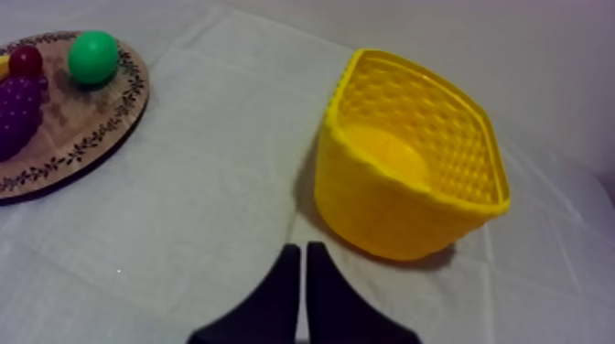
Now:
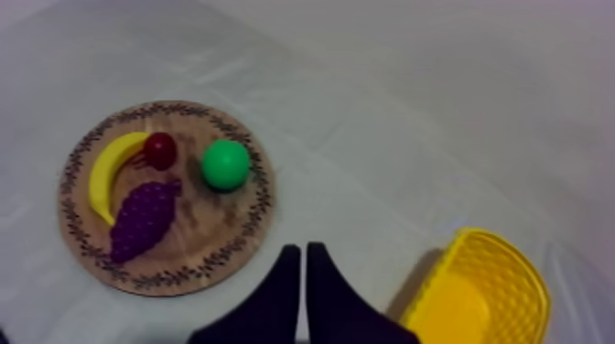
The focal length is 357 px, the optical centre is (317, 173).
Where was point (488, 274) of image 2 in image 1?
[405, 116]
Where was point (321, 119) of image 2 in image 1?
[189, 26]
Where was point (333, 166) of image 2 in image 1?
[207, 56]
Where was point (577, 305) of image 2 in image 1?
[516, 154]
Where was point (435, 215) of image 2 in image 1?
[327, 83]
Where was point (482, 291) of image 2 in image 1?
[406, 138]
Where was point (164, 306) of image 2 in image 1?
[32, 208]
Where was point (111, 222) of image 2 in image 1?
out of view
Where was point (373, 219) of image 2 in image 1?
[260, 89]
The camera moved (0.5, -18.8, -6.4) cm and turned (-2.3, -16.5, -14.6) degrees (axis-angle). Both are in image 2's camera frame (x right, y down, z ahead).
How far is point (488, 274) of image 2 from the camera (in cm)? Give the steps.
Match in image 1: (405, 116)
Lens distortion: too large to triangulate
Depth ~ 45.2 cm
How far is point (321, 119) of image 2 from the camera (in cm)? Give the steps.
Match in image 1: (189, 26)
Lens distortion: too large to triangulate
Depth ~ 58.6 cm
